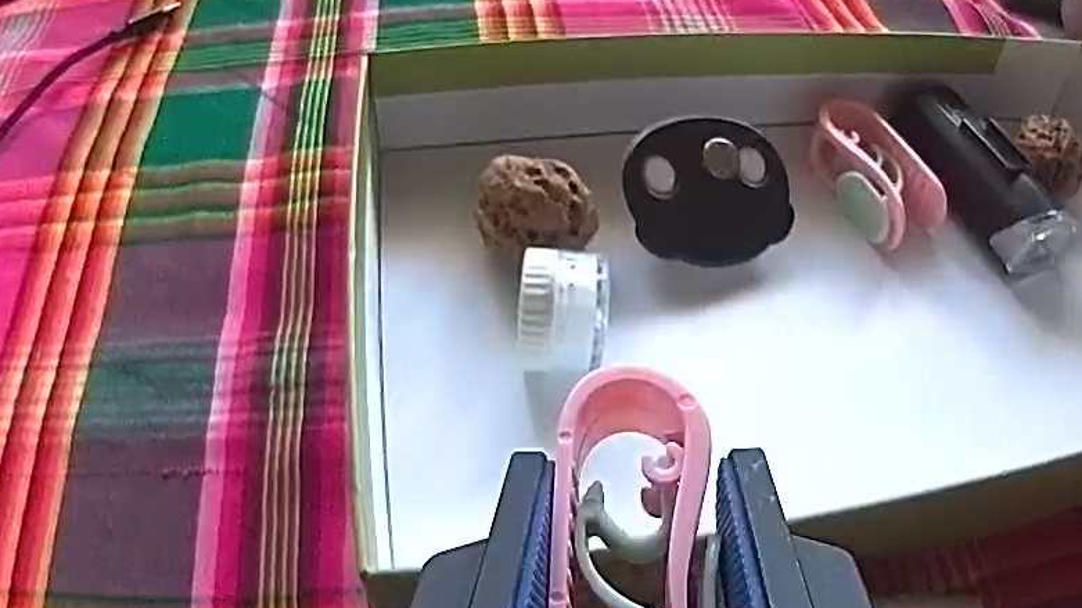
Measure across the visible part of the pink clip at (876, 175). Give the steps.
Real size ≈ 4.7 cm
Edges: (820, 106), (920, 229)
Apparent size = sqrt((920 - 820)^2 + (229 - 106)^2) = 159 px
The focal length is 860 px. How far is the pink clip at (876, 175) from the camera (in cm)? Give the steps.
Depth = focal length * real size / apparent size = 860 * 4.7 / 159 = 25.4 cm
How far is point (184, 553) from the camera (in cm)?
15.7
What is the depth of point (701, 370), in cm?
20.3
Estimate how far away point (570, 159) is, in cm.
24.7
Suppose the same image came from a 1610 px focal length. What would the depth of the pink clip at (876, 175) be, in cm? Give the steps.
Depth = focal length * real size / apparent size = 1610 * 4.7 / 159 = 47.6 cm
